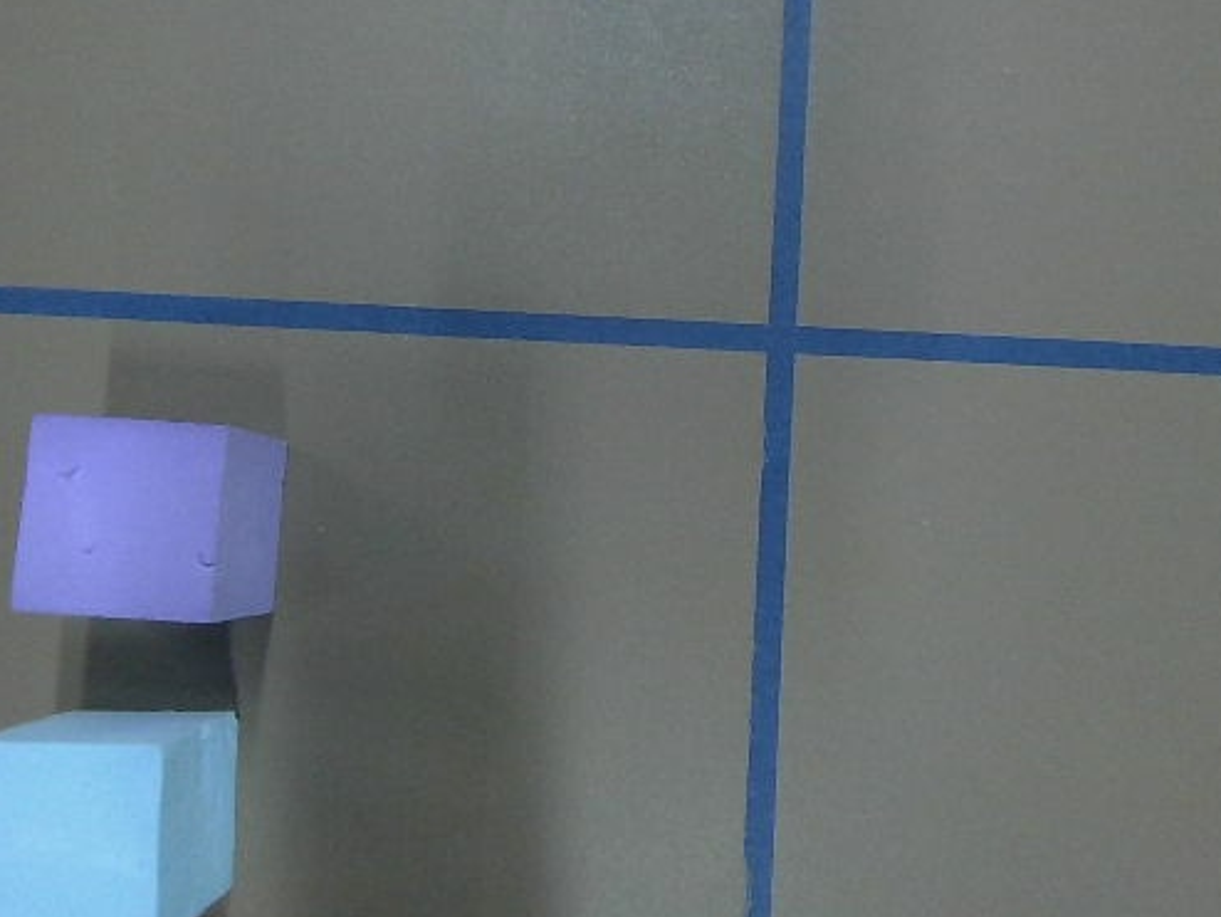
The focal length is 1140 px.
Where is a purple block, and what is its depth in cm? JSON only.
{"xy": [149, 520], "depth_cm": 34.6}
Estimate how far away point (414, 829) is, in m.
0.40
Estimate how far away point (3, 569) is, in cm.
40.7
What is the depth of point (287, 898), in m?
0.40
